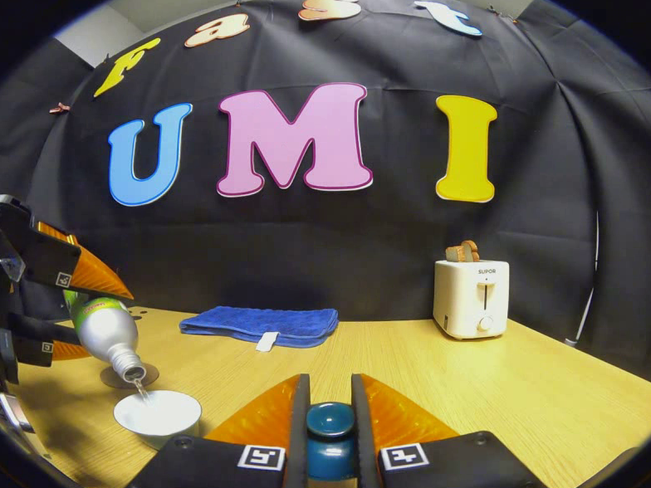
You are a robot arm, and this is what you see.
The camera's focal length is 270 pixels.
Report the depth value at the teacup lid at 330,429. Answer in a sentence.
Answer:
The camera sees the teacup lid at 330,429 at a depth of 8.6 centimeters.
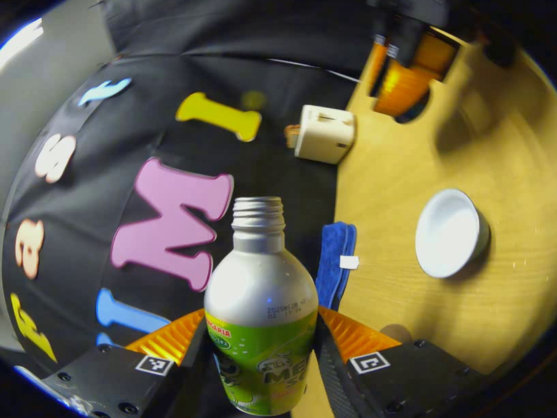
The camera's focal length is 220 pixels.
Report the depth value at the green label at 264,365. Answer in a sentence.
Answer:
The camera sees the green label at 264,365 at a depth of 8.4 centimeters.
